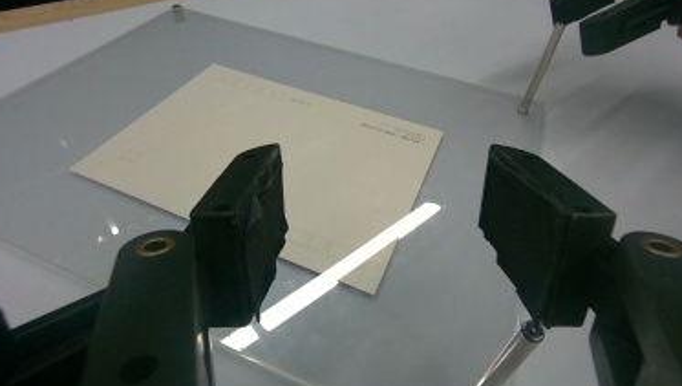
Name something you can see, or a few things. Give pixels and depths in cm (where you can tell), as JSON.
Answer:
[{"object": "card", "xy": [244, 125], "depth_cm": 26.6}, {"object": "pin", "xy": [505, 364]}]

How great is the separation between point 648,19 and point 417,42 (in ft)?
0.603

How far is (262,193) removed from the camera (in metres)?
0.090

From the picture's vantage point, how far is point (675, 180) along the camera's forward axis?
0.247m

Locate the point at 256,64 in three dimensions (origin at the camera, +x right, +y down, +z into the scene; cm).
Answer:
(-6.7, -10.3, 32.2)

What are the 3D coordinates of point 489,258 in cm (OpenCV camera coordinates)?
(7.6, 3.4, 19.9)

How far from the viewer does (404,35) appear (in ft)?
1.227

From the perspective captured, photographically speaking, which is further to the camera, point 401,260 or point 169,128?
point 169,128

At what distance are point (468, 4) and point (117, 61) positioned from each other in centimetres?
36.1

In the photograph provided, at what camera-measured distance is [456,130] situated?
10.75 inches

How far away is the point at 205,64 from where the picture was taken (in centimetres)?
32.0

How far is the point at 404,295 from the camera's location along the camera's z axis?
0.183 m

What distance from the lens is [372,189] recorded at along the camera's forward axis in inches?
9.04

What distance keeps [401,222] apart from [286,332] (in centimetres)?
8.3

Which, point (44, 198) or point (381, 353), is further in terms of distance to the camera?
point (44, 198)

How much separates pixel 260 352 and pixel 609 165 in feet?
0.805

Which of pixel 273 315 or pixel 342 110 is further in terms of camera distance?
pixel 342 110

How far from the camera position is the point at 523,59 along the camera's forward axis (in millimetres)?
355
